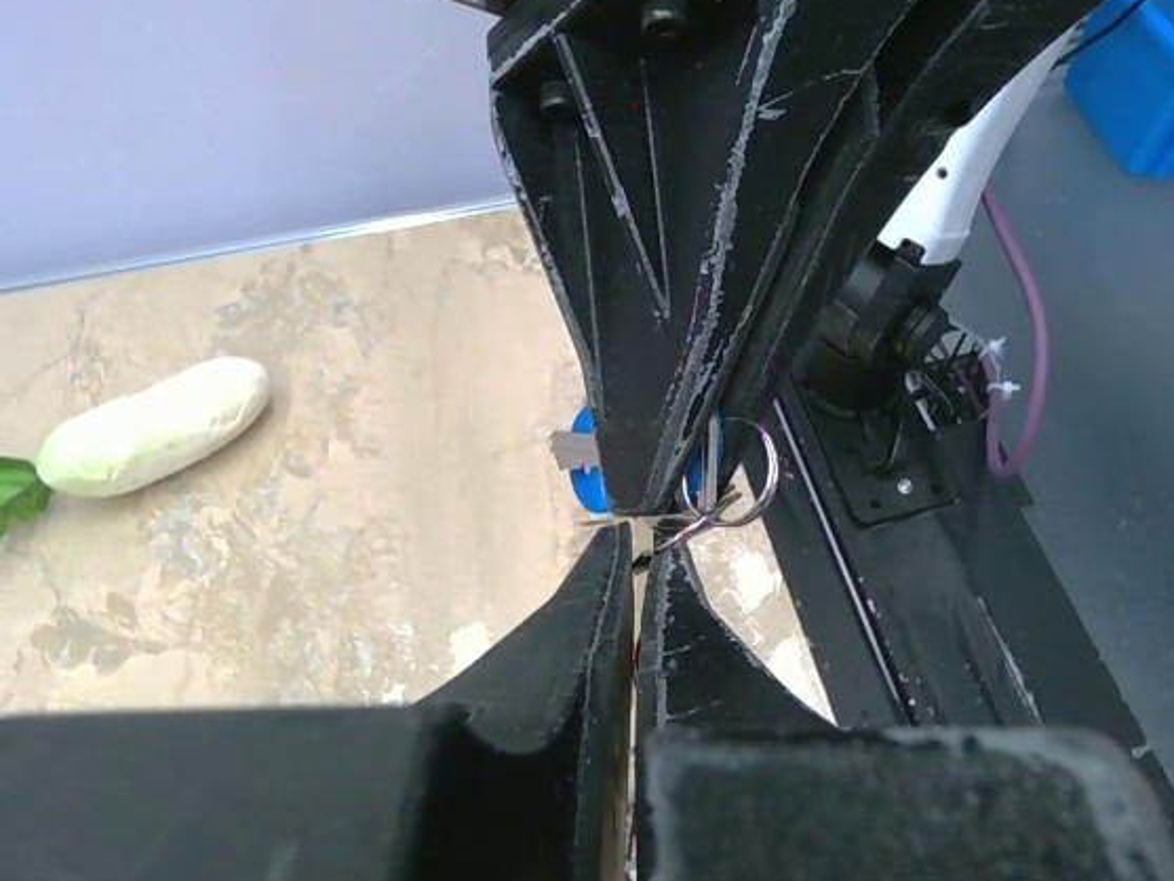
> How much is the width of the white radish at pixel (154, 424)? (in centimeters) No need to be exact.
5 cm
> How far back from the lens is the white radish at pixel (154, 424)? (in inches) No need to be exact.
19 in
